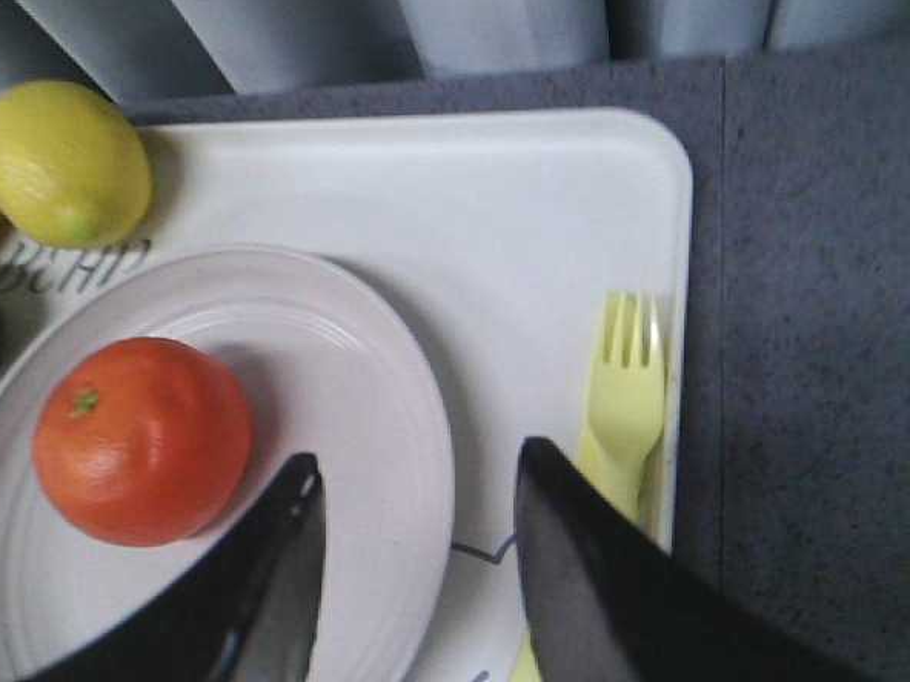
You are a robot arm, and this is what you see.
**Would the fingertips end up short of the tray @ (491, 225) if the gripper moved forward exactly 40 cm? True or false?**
False.

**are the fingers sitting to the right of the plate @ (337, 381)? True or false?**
True.

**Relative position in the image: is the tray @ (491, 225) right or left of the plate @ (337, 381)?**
Right.

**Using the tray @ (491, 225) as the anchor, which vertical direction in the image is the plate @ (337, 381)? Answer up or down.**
Down.

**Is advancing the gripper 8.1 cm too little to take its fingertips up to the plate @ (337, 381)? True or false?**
True.

